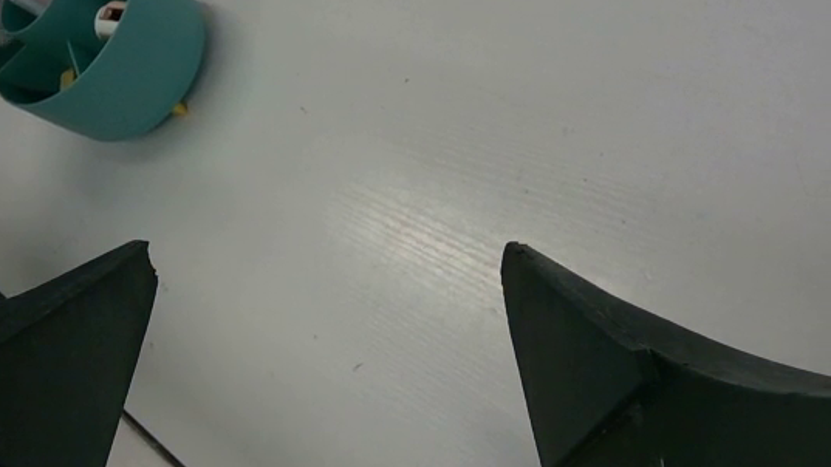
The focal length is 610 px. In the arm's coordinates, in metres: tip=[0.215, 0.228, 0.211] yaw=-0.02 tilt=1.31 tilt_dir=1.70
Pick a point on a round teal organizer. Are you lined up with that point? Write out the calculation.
Round teal organizer: pixel (130, 76)
Spot straight below the gripper: (526, 351)
Gap right in the picture ≈ -0.232 m
Gap up in the picture ≈ 0.188 m
Picture right, in the arm's axes = (cos(yaw), sin(yaw)) = (cos(-0.02), sin(-0.02)) = (1.000, -0.020)
Picture up, in the arm's axes = (-sin(yaw), cos(yaw)) = (0.020, 1.000)
Move = gap right · picture right + gap up · picture up = -0.232 · (1.000, -0.020) + 0.188 · (0.020, 1.000) = (-0.228, 0.193) m
Goal = tip + move = (0.215, 0.228) + (-0.228, 0.193) = (-0.013, 0.421) m
Length of the move = √((-0.228)² + 0.193²) = 0.299 m
Lined up (within 0.02 m)? 0.299 ≥ 0.02, so no
